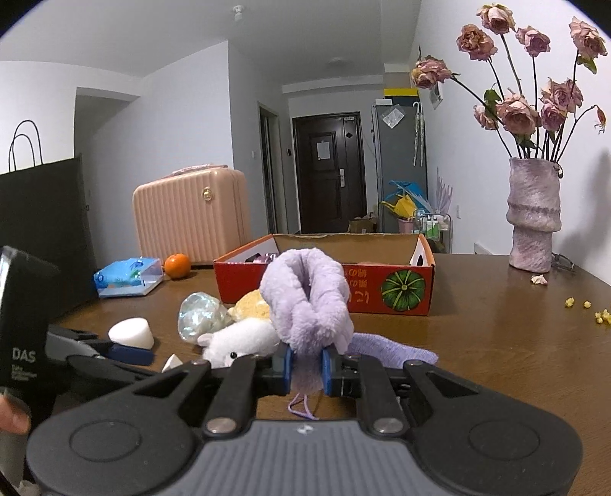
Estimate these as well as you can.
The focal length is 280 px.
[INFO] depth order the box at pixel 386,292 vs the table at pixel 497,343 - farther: The box.
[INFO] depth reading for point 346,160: 458.8 cm.
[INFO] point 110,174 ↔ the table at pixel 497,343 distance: 442.1 cm.
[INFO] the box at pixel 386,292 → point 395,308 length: 2.8 cm.
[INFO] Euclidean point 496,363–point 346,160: 484.5 cm.
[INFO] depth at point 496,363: 24.3 cm.
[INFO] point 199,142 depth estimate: 274.3 cm.
